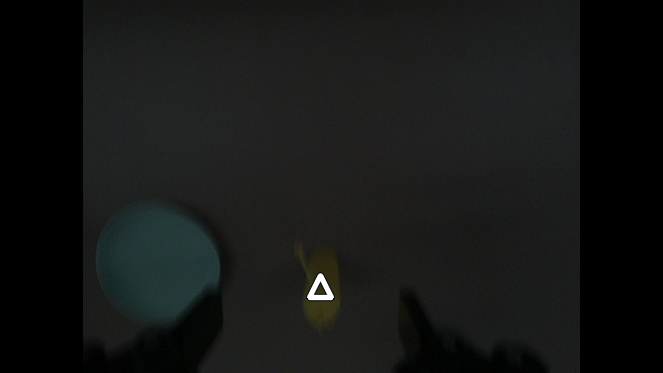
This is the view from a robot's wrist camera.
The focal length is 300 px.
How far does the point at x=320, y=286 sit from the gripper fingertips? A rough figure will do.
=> 22 cm
